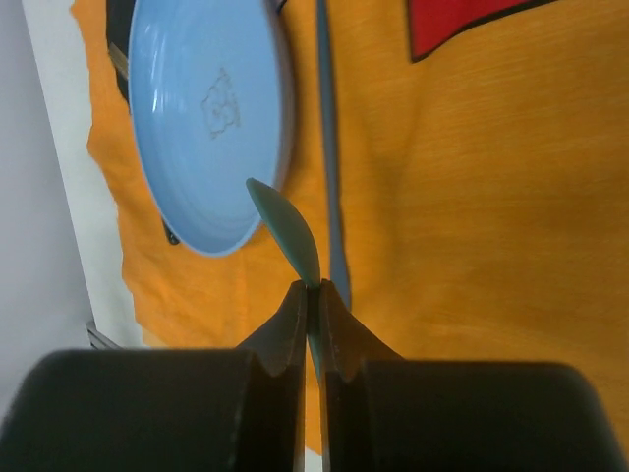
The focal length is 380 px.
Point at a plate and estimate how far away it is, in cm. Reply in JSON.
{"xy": [210, 79], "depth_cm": 26.6}
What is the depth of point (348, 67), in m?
0.18
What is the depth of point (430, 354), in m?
0.18
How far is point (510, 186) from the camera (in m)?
0.14
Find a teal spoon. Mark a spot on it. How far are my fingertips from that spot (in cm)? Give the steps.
Where the fingertips would meet: at (312, 286), depth ≈ 14.9 cm
Teal spoon: at (287, 225), depth ≈ 13.1 cm
Forward = object depth − fingertip depth = 13.1 − 14.9 = -1.8 cm
Right of the fingertips ≈ -0.8 cm
Down from the fingertips ≈ -2.3 cm
Straight-line distance = √(forward² + right² + down²) = √((-1.8)² + (-0.8)² + (-2.3)²) = 3.0 cm
